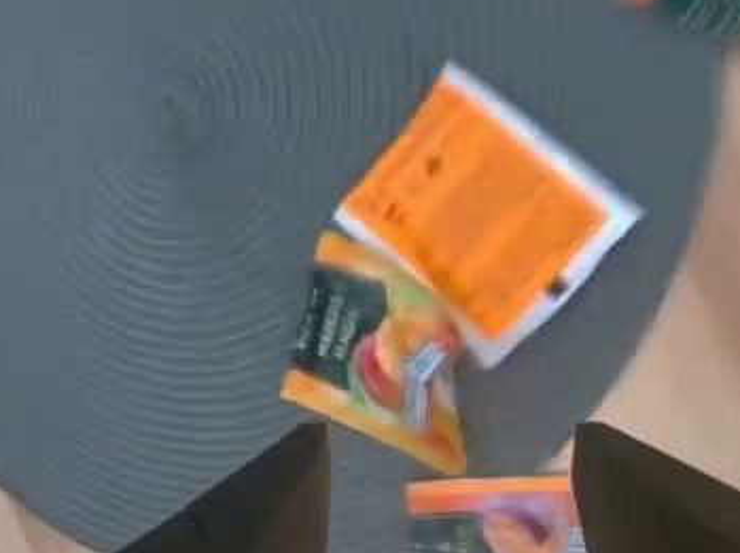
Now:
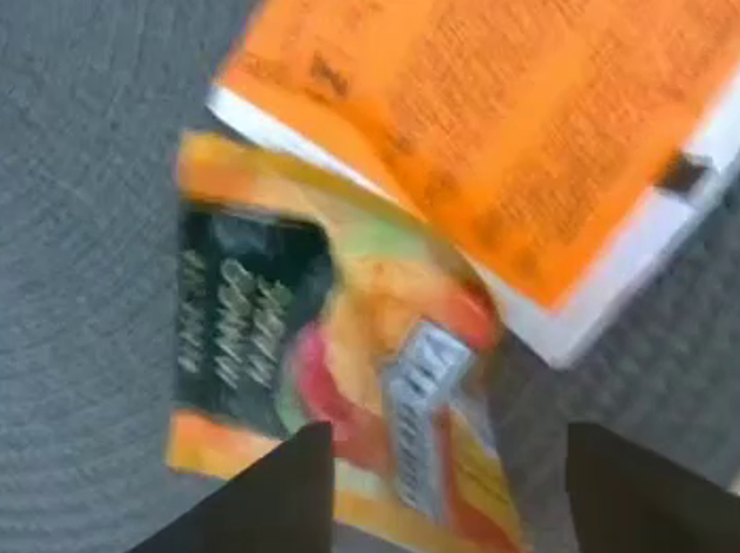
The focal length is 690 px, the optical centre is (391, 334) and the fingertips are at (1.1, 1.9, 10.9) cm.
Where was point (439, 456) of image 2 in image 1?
[426, 403]
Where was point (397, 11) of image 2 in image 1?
[433, 191]
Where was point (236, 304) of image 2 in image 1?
[334, 316]
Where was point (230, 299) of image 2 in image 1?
[331, 314]
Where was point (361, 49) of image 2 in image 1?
[414, 205]
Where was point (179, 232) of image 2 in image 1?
[310, 276]
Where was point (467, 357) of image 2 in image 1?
[446, 357]
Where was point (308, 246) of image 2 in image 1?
[375, 293]
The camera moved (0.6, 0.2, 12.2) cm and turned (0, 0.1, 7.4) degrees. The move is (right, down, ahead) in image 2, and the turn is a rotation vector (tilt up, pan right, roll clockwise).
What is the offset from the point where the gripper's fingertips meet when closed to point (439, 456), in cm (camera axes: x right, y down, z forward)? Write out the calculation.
In image 1: (426, 403)
Lens distortion: small
Corrected for the turn = (426, 403) rotated by (0, -0.1, -7.4) degrees = (433, 398)
Disparity in y = 398 − 456 = -58 px
Pixels from centre = 398 − 334 = 64 px
Depth = (focal length × move down − pixels from centre × move ahead) / disparity = (690 × 0.2 − 64 × 12.2) / (-58) = (138 − 780.8) / (-58) = -642.8 / (-58) = 11.1 cm
Right of the camera = (x − centre x) × depth / focal length = (439 − 391) × 11.1 / 690 = 0.8 cm
Down from the camera = (y − centre y) × depth / focal length = (456 − 334) × 11.1 / 690 = 2.0 cm
Offset = (right, down, depth) − fingertips = (0.8, 2.0, 11.1) − (1.1, 1.9, 10.9) = (-0.3, 0.1, 0.2) cm
If I closed now, would that point be between the fingertips? yes
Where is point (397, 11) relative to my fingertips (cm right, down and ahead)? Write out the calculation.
In image 1: (433, 191)
Lens distortion: small
Corrected for the turn = (433, 191) rotated by (0, -0.1, -7.4) degrees = (413, 187)
Disparity in y = 187 − 11 = 176 px
Pixels from centre = 187 − 334 = -147 px
Depth = (focal length × move down − pixels from centre × move ahead) / disparity = (690 × 0.2 − (-147) × 12.2) / 176 = (138 − (-1793.4)) / 176 = 1931.4 / 176 = 11.0 cm
Right of the camera = (x − centre x) × depth / focal length = (397 − 391) × 11.0 / 690 = 0.1 cm
Down from the camera = (y − centre y) × depth / focal length = (11 − 334) × 11.0 / 690 = -5.1 cm
Offset = (right, down, depth) − fingertips = (0.1, -5.1, 11.0) − (1.1, 1.9, 10.9) = (-1.0, -7.0, 0.1) cm
If I closed now, would that point be between the fingertips? no
